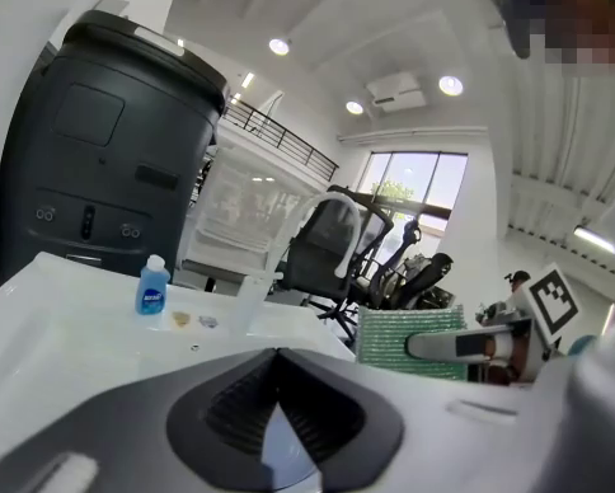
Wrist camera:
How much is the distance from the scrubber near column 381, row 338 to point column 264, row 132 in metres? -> 6.29 m
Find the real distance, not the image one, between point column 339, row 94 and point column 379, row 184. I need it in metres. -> 2.93 m
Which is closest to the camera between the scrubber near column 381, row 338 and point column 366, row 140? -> the scrubber near column 381, row 338
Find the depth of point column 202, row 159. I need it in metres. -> 0.51 m
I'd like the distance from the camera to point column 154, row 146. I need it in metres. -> 0.36 m
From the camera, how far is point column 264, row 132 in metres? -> 5.22 m
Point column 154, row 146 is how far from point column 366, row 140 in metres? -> 6.80 m
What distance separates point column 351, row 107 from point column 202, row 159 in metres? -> 6.14 m
